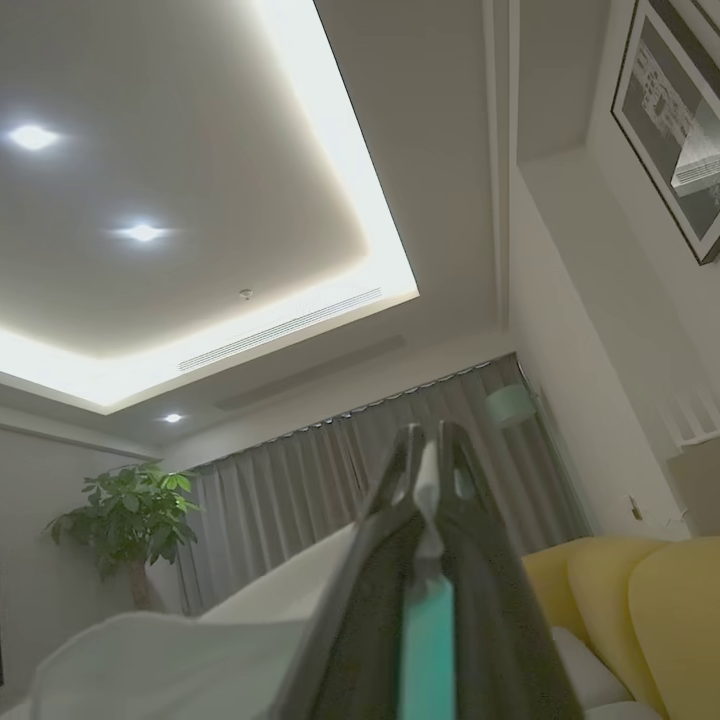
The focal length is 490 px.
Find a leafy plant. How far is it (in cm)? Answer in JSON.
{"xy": [129, 521], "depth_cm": 295.3}
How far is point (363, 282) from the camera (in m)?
3.01
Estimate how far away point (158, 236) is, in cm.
221.0
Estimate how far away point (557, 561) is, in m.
2.50
